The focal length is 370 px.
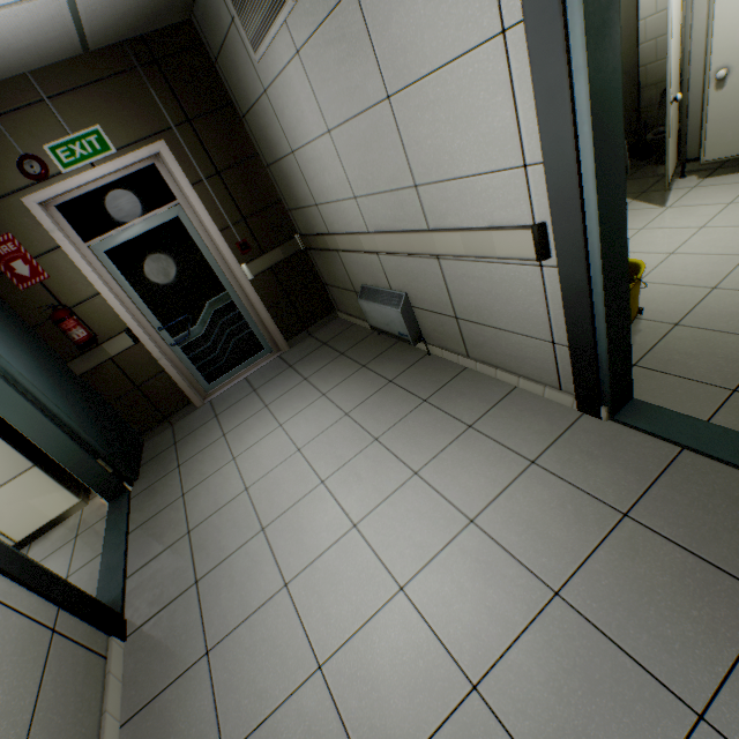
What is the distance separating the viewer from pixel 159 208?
391 centimetres

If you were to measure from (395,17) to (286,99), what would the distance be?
152 cm

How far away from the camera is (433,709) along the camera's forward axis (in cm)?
144

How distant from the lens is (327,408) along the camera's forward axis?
341cm

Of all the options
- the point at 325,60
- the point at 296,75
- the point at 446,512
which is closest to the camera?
the point at 446,512

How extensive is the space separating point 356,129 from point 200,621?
3.22 metres

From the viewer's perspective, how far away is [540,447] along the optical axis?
2186 millimetres

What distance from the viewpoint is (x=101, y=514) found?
3475 mm

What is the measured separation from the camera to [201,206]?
3.93 m

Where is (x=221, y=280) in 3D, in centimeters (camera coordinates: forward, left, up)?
(439, 176, 106)

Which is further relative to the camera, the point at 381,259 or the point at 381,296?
the point at 381,296

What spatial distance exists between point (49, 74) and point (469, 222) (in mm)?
3814

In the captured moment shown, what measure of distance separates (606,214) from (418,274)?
1.47 metres

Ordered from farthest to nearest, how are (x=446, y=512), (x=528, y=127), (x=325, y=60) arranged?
(x=325, y=60) → (x=446, y=512) → (x=528, y=127)

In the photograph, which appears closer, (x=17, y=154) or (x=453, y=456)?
(x=453, y=456)

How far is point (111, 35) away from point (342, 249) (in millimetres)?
2563

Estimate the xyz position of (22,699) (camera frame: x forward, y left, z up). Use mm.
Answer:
(1552, 1457, -1384)

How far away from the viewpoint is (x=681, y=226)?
3.51 metres

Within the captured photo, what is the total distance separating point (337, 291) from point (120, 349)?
2465 mm

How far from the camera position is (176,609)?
228 cm

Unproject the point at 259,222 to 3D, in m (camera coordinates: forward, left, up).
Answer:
(4.28, 1.28, 1.70)

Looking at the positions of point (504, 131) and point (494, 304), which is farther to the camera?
point (494, 304)

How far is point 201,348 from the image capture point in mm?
4496
